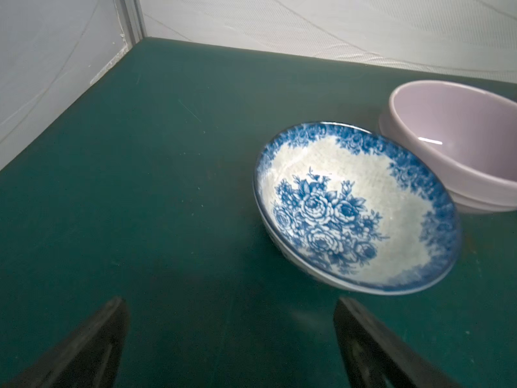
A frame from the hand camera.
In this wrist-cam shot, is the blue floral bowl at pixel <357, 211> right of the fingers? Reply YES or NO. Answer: YES.
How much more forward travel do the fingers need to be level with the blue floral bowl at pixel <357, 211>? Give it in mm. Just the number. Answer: 76
